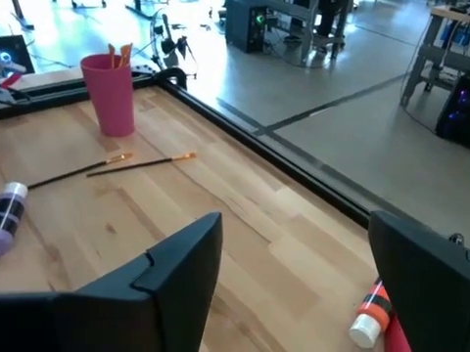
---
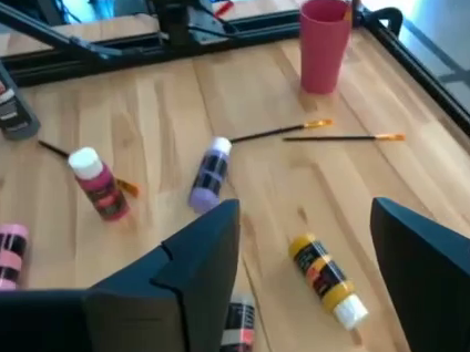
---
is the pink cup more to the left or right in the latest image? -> right
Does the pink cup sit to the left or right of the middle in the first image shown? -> left
